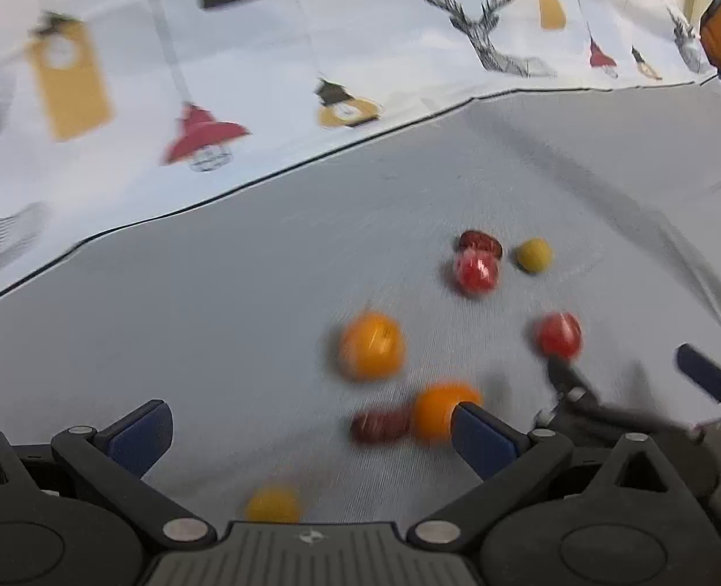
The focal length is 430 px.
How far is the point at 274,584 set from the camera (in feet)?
0.15

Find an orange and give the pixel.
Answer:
[442, 411]

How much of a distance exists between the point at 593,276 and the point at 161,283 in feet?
1.07

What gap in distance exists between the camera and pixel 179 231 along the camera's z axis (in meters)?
0.30

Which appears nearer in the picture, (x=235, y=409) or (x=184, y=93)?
(x=235, y=409)

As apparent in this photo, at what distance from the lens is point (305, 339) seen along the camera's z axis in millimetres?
263

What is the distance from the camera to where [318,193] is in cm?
33.2

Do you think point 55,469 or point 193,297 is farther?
point 193,297

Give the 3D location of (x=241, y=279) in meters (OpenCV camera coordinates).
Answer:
(-0.081, -0.009, 0.284)

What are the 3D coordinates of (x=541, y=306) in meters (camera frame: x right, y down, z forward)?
(0.130, 0.009, 0.288)

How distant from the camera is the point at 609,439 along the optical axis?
15.9cm

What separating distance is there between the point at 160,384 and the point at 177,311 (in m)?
0.05

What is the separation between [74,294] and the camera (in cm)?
26.4

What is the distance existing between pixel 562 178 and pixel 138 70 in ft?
1.34

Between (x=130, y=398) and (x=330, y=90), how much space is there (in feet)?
1.10

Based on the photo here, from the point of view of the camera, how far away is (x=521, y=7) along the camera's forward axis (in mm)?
464

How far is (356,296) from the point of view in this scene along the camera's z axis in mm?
283

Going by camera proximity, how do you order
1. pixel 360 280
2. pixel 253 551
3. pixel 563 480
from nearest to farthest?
pixel 253 551 → pixel 563 480 → pixel 360 280
